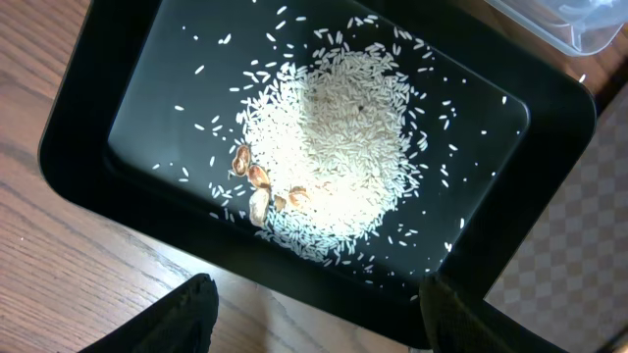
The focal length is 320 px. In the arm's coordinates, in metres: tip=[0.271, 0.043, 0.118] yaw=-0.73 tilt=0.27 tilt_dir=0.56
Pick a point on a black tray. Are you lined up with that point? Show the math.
Black tray: at (96, 162)
Spot straight below the gripper: (300, 191)
Gap right in the picture ≈ -0.130 m
Gap up in the picture ≈ 0.021 m
Picture right, in the arm's axes = (cos(yaw), sin(yaw)) = (cos(-0.73), sin(-0.73)) = (0.745, -0.667)
Picture up, in the arm's axes = (-sin(yaw), cos(yaw)) = (0.667, 0.745)
Move = gap right × picture right + gap up × picture up = -0.130 × (0.745, -0.667) + 0.021 × (0.667, 0.745) = (-0.083, 0.102) m
Target = tip + move = (0.271, 0.043) + (-0.083, 0.102) = (0.188, 0.145) m
Distance to move = √((-0.083)² + 0.102²) = 0.132 m
Lined up (within 0.02 m)? 0.132 ≥ 0.02, so no
